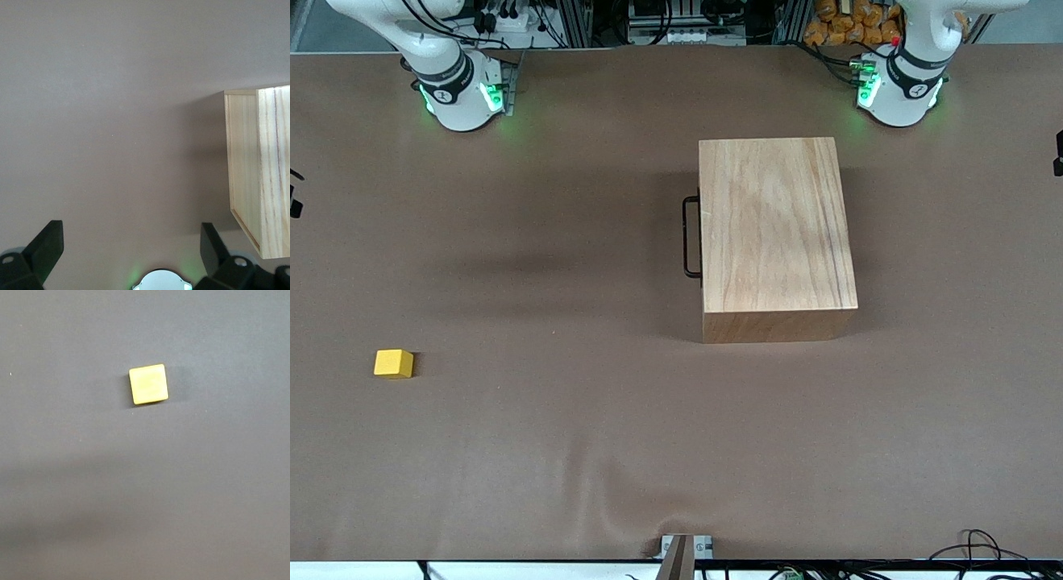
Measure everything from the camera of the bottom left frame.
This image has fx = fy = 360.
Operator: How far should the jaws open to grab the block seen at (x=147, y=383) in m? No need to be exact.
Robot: 0.06
